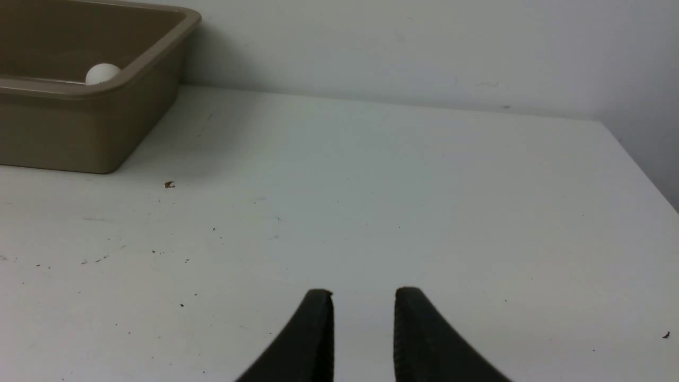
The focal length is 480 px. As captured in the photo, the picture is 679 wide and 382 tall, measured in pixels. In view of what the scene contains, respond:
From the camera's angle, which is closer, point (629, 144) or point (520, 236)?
point (520, 236)

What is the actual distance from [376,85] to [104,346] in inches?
16.27

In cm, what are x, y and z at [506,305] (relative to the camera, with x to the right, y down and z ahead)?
(10.7, 7.2, 32.9)

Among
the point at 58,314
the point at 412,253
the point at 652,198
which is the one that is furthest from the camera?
the point at 652,198

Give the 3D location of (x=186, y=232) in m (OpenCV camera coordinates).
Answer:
(-0.123, 0.025, 0.362)

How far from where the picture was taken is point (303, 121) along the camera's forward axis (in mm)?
526

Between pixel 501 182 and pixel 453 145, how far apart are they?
7.5cm

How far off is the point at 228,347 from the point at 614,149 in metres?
0.461

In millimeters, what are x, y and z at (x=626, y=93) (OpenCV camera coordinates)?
(329, -127, 575)

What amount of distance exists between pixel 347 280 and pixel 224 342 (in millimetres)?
93

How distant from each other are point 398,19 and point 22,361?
458 millimetres

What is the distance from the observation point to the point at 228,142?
47.4 cm

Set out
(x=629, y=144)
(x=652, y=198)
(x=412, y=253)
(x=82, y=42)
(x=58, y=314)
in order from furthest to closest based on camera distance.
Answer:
1. (x=629, y=144)
2. (x=82, y=42)
3. (x=652, y=198)
4. (x=412, y=253)
5. (x=58, y=314)

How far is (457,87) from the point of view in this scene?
22.77 inches

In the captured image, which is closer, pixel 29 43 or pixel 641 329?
pixel 641 329

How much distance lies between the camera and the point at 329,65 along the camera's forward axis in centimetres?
56.7

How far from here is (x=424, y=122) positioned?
0.548m

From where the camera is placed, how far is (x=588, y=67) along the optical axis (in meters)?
0.558

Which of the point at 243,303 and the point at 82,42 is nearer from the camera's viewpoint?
the point at 243,303

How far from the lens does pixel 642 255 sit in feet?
1.266

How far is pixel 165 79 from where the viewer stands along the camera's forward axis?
1.551 ft

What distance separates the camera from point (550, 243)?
389mm

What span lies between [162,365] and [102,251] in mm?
112
